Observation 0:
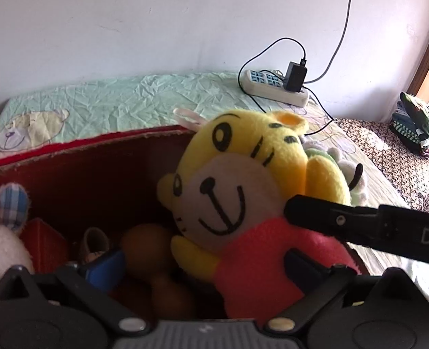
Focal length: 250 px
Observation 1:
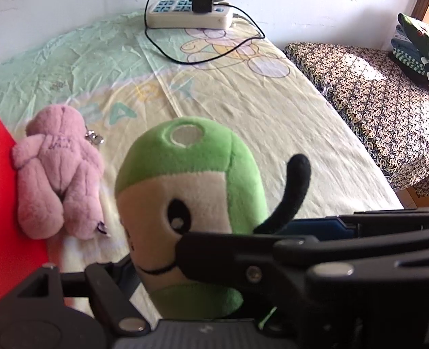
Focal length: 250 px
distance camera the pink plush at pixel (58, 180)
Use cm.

~19.3 centimeters

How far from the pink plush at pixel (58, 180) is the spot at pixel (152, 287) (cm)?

~15.4 centimeters

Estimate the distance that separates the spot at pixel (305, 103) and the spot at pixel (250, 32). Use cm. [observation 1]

~21.1 centimeters

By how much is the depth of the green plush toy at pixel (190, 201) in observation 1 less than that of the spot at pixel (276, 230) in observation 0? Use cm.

4.9 centimeters

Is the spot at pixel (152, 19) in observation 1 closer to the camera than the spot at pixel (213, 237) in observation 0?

no

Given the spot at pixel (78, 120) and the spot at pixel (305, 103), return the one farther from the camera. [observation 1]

the spot at pixel (305, 103)

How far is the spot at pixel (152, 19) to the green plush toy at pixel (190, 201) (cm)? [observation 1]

~45.6 centimeters

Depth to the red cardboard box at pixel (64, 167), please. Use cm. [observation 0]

~17.2 centimeters

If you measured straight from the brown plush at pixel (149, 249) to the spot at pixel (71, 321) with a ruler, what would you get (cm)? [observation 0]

~15.8 centimeters

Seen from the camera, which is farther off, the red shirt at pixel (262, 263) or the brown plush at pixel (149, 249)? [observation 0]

the brown plush

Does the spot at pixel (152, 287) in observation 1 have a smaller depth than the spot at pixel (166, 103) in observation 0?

yes

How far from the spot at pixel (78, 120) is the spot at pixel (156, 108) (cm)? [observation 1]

~9.8 centimeters

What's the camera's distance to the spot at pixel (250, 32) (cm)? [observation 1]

~42.6 centimeters

